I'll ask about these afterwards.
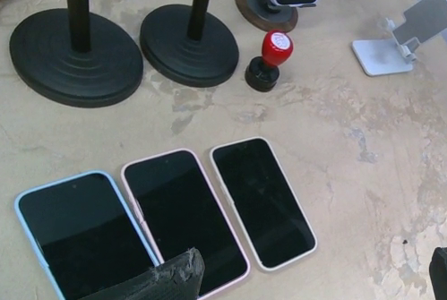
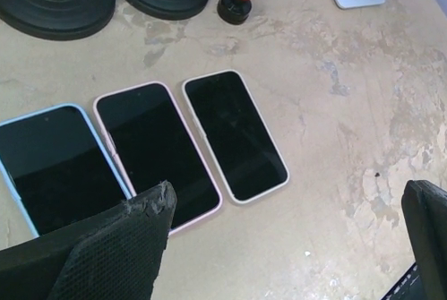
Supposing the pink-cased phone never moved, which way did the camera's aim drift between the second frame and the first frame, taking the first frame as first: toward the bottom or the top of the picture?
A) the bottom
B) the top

A

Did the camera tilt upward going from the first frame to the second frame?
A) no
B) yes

A

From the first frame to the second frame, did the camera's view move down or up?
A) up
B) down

B

